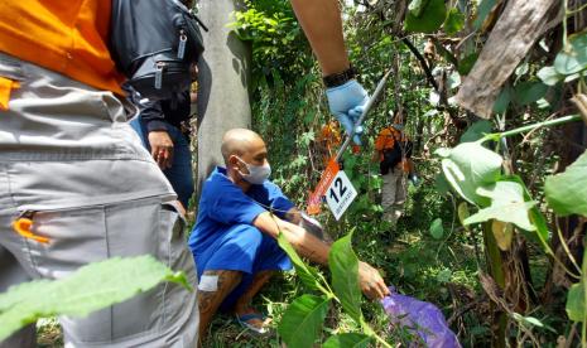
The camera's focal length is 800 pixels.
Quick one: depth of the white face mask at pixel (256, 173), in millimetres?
about 3458 millimetres
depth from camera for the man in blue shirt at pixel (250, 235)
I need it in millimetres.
about 3278 millimetres
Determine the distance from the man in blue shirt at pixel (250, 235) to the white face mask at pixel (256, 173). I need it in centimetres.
about 31.2 centimetres
